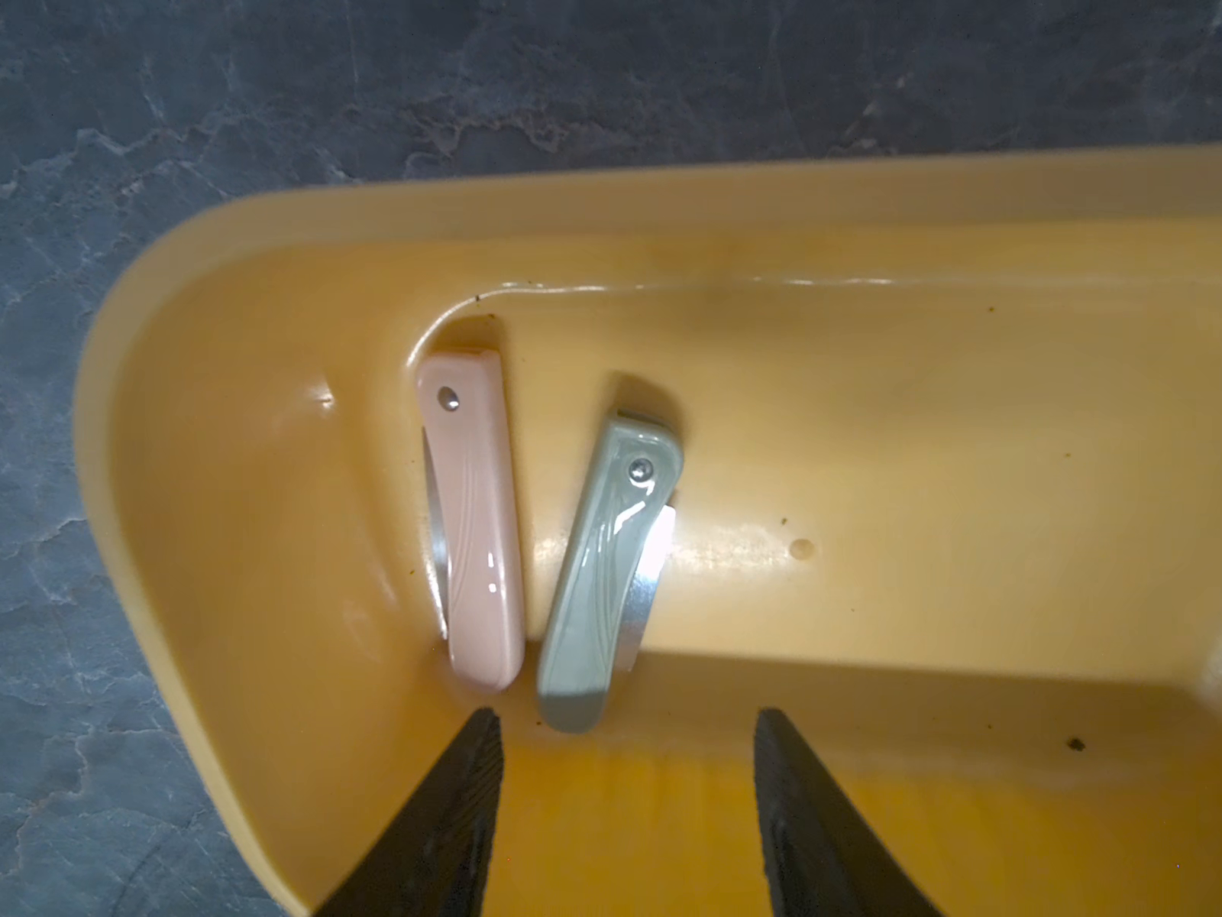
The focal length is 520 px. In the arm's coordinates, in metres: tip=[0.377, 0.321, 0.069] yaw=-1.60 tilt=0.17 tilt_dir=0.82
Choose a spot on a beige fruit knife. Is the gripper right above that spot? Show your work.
Beige fruit knife: pixel (459, 380)
Where the gripper would land: (646, 578)
Offset right in the picture ≈ -0.047 m
Offset up in the picture ≈ 0.051 m
Picture right, in the arm's axes = (cos(yaw), sin(yaw)) = (cos(-1.60), sin(-1.60)) = (-0.029, -1.000)
Picture up, in the arm's axes = (-sin(yaw), cos(yaw)) = (1.000, -0.029)
Move = offset right · picture right + offset up · picture up = -0.047 · (-0.029, -1.000) + 0.051 · (1.000, -0.029) = (0.052, 0.046) m
Target = tip + move = (0.377, 0.321) + (0.052, 0.046) = (0.429, 0.367) m
Length of the move = √(0.052² + 0.046²) = 0.069 m
Lined up (within 0.02 m)? 0.069 ≥ 0.02, so no
